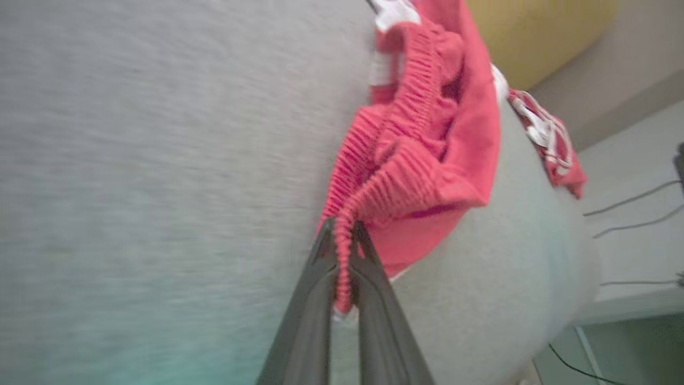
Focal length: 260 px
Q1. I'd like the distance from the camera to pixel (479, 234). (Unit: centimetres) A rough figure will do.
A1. approx. 20 cm

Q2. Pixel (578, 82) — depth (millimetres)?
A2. approx. 717 mm

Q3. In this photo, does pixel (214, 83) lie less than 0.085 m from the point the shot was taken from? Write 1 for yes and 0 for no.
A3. 0

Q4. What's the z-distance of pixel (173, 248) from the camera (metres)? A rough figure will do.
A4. approx. 0.08 m

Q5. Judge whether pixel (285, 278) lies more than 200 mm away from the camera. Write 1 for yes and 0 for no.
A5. 0

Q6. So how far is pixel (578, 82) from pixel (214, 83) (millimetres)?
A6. approx. 999 mm

